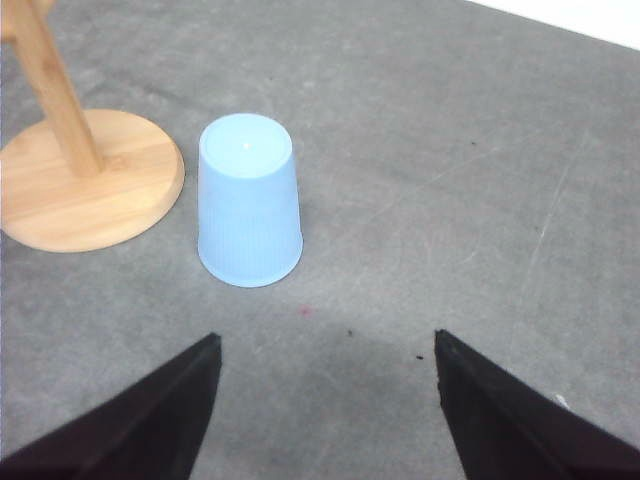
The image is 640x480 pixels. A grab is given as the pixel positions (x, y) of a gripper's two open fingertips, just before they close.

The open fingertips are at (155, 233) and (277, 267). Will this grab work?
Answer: No

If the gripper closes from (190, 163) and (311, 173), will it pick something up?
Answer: Yes

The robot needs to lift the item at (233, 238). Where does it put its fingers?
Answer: [[182, 188], [312, 187]]

